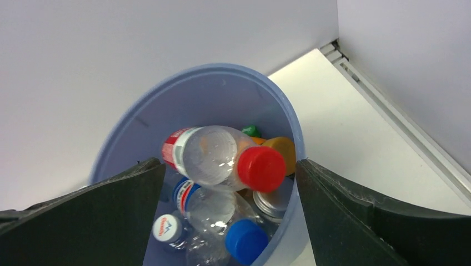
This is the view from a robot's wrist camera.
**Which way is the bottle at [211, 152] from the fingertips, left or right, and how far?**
0.019 meters left

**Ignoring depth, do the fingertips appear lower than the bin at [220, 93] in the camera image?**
yes

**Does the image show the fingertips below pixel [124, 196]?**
no

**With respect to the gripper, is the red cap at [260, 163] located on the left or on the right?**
right

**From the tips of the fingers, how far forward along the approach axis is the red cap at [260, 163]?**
around 0.008 meters

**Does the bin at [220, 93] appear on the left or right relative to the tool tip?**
left

